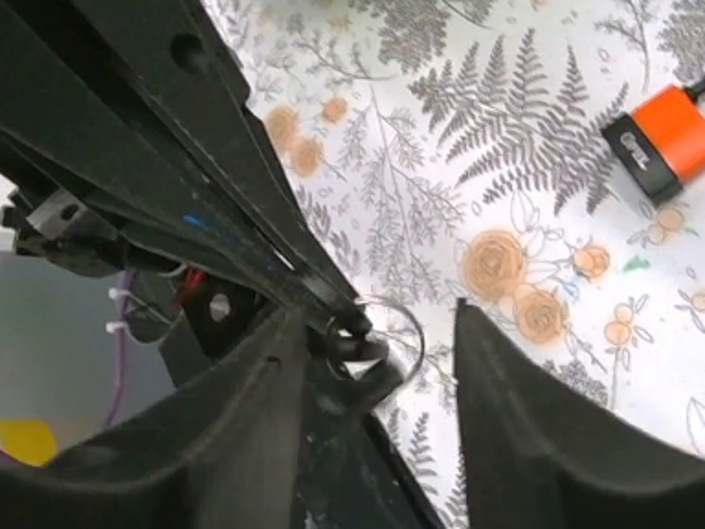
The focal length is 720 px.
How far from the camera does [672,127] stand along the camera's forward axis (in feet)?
1.069

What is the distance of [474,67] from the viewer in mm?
432

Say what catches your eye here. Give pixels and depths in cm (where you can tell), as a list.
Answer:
- orange padlock (676, 142): 32.4 cm
- key ring (395, 316)

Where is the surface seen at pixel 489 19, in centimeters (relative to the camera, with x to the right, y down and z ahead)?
(8.4, -15.0, 43.0)

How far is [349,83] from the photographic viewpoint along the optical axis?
49.8cm

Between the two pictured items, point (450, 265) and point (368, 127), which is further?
point (368, 127)

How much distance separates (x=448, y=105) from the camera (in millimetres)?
439

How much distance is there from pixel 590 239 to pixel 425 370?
120 millimetres

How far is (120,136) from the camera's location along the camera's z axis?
0.535 ft

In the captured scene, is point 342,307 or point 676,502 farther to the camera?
point 342,307

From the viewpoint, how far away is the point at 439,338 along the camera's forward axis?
414mm

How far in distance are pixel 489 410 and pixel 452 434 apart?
0.311 metres

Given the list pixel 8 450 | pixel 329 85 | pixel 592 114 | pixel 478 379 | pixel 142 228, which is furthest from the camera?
pixel 8 450

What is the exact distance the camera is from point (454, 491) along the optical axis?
39.1 centimetres

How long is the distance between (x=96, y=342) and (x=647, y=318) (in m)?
0.478

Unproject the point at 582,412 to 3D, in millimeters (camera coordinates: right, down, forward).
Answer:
(29, 19, 91)

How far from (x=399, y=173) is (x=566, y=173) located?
11.3 cm

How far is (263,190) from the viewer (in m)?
0.178
